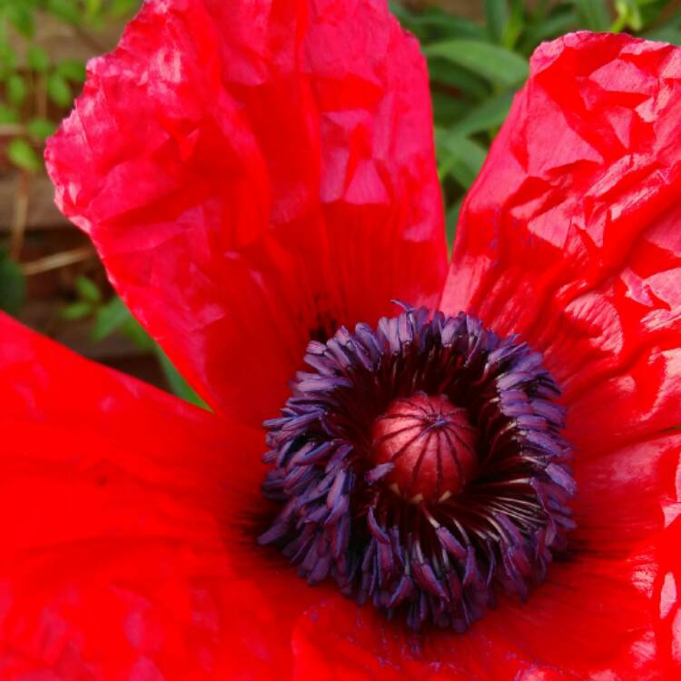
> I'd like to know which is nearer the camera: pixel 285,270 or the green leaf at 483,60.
pixel 285,270
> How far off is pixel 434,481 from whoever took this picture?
around 0.376 metres
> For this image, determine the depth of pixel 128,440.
around 0.356 metres
